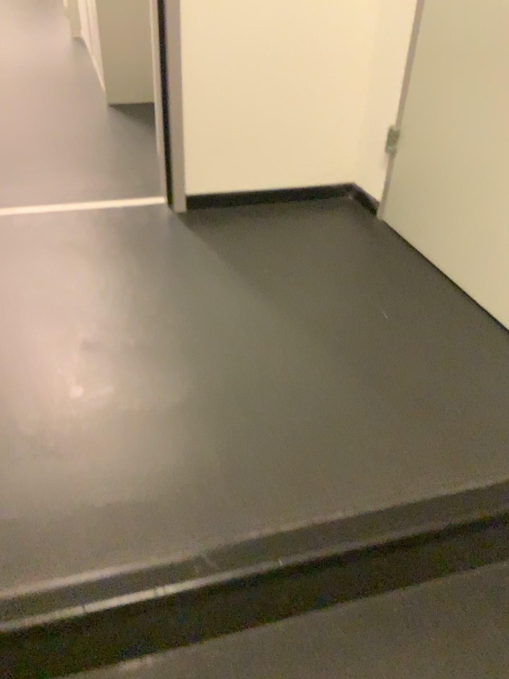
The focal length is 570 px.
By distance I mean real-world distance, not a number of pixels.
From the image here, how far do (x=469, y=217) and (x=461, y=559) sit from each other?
2.56 feet

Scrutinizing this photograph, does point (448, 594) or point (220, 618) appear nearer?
point (220, 618)

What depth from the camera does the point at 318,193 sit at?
190 cm

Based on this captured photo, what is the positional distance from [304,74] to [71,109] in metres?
1.54

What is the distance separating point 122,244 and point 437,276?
0.87m

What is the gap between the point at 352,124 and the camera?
70.9 inches

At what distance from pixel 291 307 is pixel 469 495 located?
61 centimetres

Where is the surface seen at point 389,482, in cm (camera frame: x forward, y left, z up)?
(94, -22, -25)

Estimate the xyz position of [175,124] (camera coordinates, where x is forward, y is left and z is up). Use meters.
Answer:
(1.63, 0.22, 0.59)

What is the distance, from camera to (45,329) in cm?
125

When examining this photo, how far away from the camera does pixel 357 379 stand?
3.79 ft

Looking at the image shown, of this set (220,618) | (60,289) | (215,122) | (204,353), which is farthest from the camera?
(215,122)

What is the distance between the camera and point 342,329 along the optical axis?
130cm

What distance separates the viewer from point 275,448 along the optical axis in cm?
99

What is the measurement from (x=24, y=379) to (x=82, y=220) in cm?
75

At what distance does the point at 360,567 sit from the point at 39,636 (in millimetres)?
478

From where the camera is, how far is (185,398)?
3.57 feet

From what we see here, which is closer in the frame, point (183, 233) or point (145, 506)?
point (145, 506)

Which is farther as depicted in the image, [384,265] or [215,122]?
[215,122]

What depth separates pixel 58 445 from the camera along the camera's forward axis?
3.21 ft

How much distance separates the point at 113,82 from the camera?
9.33ft

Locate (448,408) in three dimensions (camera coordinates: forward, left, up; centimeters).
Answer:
(110, -37, -15)

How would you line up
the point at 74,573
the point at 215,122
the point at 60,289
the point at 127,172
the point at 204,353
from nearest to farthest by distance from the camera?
the point at 74,573, the point at 204,353, the point at 60,289, the point at 215,122, the point at 127,172
